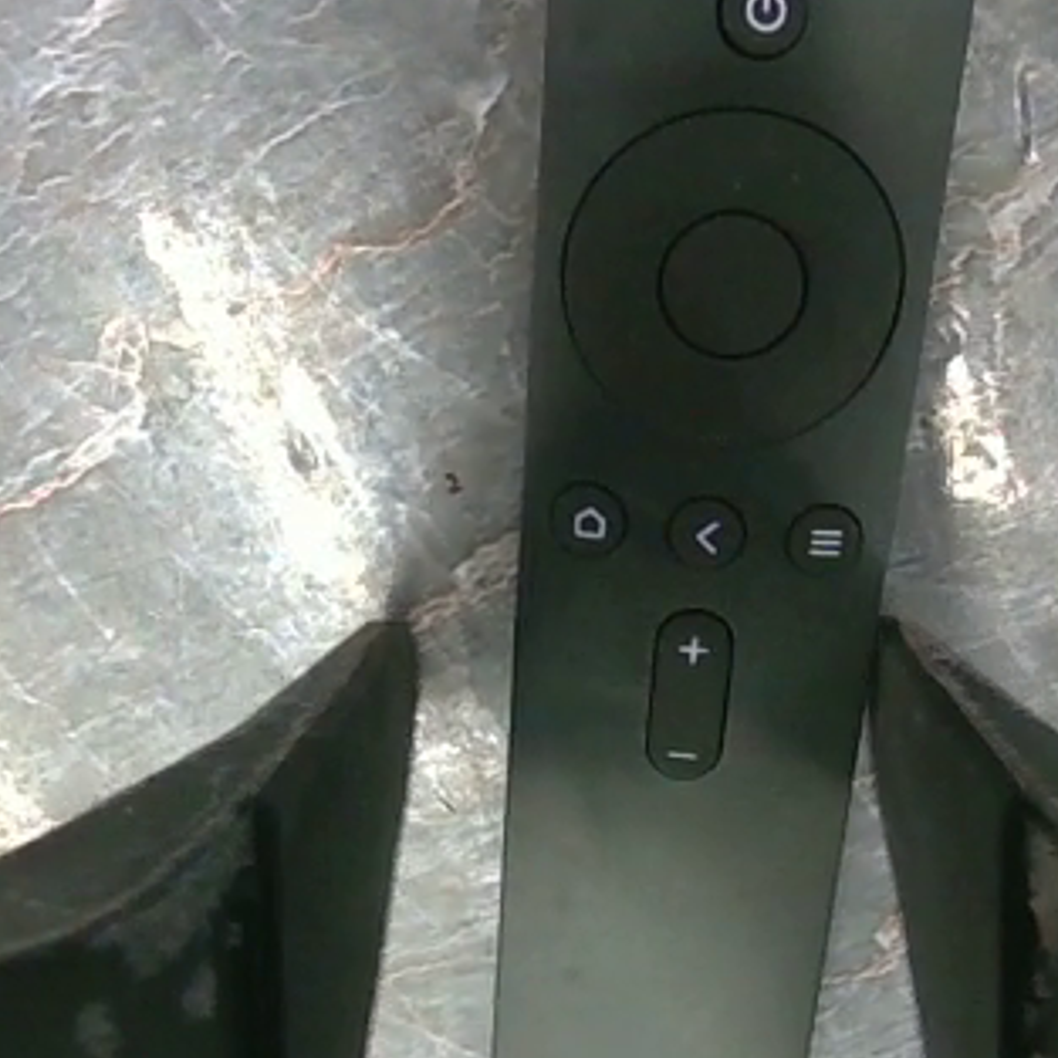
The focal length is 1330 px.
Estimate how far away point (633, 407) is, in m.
0.129
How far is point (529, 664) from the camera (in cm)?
14.0
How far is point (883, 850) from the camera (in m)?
0.162
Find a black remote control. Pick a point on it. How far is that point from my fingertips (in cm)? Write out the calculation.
Where the fingertips would meet: at (636, 654), depth: about 14.9 cm
Black remote control: at (755, 49), depth: about 11.8 cm
Ahead = object depth - fingertip depth = 11.8 - 14.9 = -3.1 cm
Right of the fingertips: about 1.1 cm
Down from the fingertips: about -5.8 cm
Straight-line distance = sqrt(ahead^2 + right^2 + down^2) = sqrt((-3.1)^2 + 1.1^2 + (-5.8)^2) = 6.7 cm
